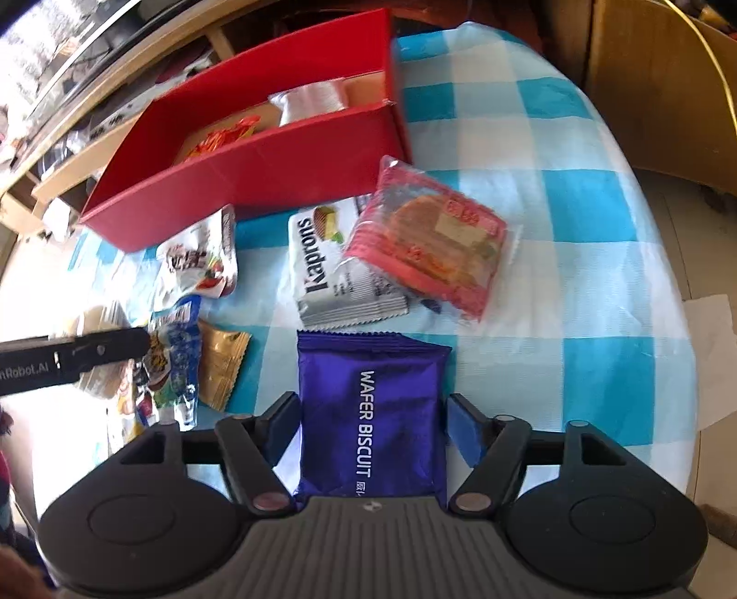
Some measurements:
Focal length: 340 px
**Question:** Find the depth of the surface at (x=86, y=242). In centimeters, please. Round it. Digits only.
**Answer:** 32

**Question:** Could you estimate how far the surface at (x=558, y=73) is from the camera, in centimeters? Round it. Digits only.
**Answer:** 21

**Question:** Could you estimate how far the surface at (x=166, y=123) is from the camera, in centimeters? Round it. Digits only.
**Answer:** 30

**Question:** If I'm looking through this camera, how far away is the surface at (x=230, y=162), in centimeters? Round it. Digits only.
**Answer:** 18

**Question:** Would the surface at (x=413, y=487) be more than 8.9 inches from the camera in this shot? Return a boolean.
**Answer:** False

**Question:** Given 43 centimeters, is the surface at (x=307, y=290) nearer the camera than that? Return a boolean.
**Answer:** True

